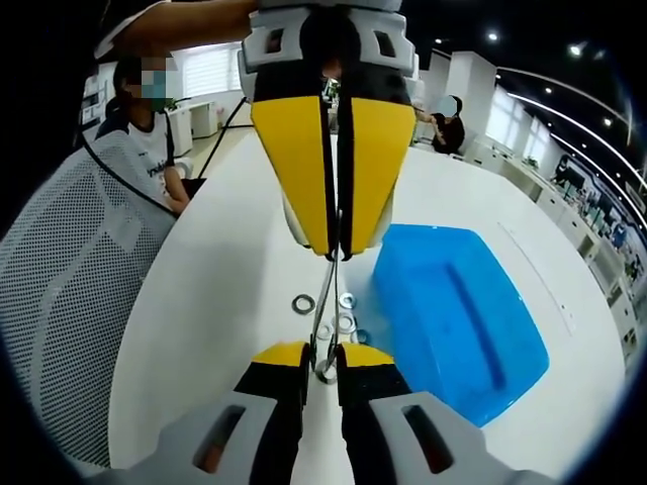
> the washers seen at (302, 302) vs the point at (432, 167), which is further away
The point at (432, 167), it's more distant.
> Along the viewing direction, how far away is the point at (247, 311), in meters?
Close to 0.158 m.
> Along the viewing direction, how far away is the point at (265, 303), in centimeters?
16.7 cm or so.
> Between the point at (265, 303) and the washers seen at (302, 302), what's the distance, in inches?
It's about 1.2 in.
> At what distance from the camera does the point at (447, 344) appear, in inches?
That's 5.8 in.
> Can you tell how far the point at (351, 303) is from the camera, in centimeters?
Approximately 17.7 cm.
